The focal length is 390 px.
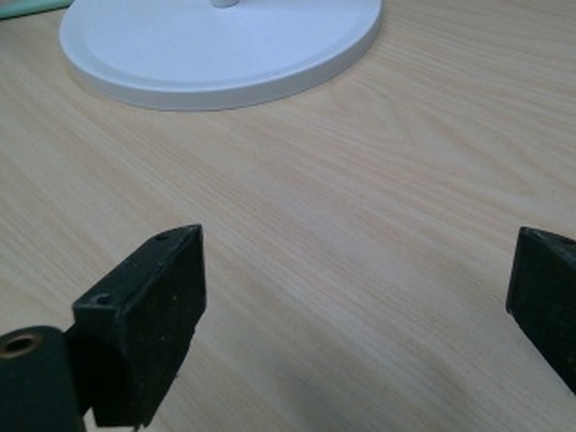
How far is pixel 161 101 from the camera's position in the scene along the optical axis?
0.688 ft

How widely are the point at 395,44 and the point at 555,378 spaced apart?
0.201 m

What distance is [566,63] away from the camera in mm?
211

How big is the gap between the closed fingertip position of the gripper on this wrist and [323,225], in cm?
4.6

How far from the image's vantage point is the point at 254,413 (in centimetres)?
11.7

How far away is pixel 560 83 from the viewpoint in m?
0.201

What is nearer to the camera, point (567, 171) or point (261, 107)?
point (567, 171)

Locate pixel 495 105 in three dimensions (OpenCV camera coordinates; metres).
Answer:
(0.108, -0.058, 0.195)

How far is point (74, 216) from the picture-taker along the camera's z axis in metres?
0.172

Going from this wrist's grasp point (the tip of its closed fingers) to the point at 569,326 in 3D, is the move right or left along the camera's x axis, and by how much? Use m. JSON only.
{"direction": "right", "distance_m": 0.037}

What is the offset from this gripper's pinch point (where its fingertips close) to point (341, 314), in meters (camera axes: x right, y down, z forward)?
(0.001, 0.027, 0.022)

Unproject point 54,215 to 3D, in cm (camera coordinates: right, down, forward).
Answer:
(-9.8, 0.0, 17.3)

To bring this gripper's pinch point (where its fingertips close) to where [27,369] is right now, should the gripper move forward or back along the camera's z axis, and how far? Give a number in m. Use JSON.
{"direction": "back", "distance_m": 0.056}

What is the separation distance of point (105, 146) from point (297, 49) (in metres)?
0.115

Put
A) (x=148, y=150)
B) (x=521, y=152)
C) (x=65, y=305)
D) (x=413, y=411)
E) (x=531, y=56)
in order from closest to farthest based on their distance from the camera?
1. (x=413, y=411)
2. (x=65, y=305)
3. (x=521, y=152)
4. (x=148, y=150)
5. (x=531, y=56)

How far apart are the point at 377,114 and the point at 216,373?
142mm

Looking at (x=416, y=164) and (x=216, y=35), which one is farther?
(x=216, y=35)

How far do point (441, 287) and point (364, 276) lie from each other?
2.8 centimetres

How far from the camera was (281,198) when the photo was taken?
0.168 meters

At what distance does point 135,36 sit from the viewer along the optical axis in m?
0.245

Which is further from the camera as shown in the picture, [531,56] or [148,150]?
[531,56]

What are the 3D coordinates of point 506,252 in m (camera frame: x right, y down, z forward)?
(0.083, 0.014, 0.141)

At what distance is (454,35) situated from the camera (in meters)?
0.239

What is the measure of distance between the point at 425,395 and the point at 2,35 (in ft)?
1.104

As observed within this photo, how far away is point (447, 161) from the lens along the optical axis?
173 mm

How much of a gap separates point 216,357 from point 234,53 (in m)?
0.169

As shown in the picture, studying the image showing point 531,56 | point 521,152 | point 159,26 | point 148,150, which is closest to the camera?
point 521,152
